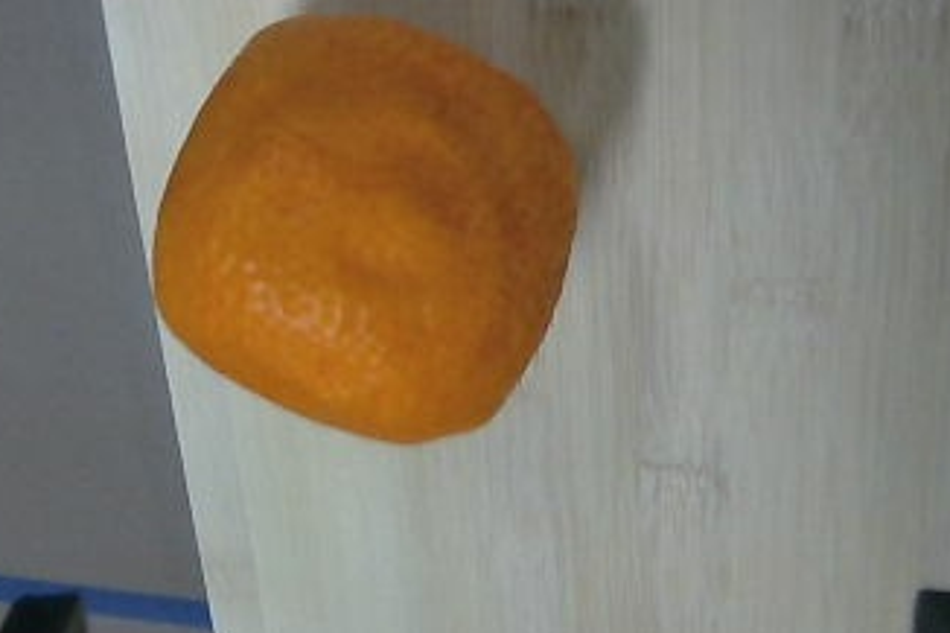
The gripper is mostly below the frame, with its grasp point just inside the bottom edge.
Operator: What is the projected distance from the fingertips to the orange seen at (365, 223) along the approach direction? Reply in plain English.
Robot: The approach depth from the fingertips to the orange seen at (365, 223) is about 55 mm.
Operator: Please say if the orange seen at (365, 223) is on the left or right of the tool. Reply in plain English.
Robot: With respect to the fingers, the orange seen at (365, 223) is located on the left.
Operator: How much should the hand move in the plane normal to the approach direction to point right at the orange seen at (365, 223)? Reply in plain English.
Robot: Aligning the claw with the orange seen at (365, 223) in the gripper frame takes 16 mm to the left and 39 mm up.
